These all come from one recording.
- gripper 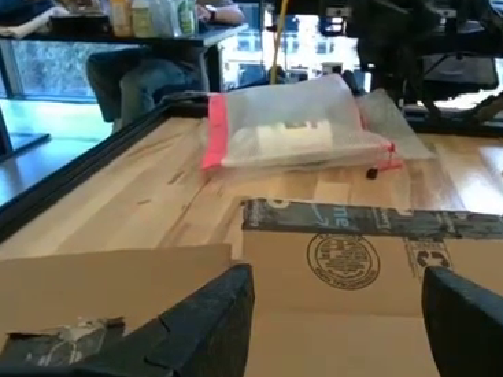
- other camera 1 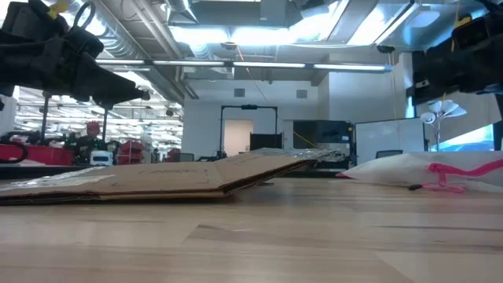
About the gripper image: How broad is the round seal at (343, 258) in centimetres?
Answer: 5.3 cm or so.
